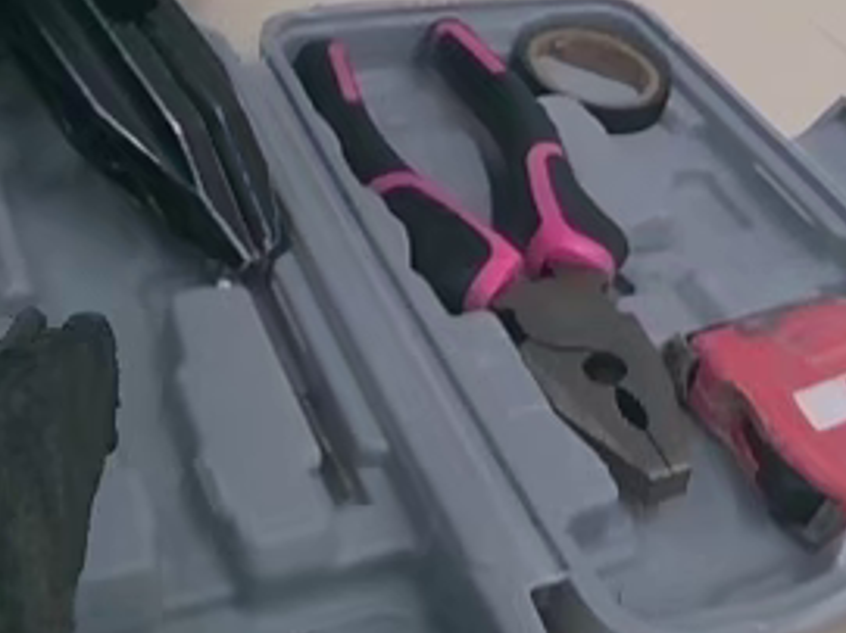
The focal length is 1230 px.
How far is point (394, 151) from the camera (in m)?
0.297
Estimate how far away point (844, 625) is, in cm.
22.3
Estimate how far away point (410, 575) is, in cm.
20.2
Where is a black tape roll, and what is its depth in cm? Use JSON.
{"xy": [597, 63], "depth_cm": 34.8}
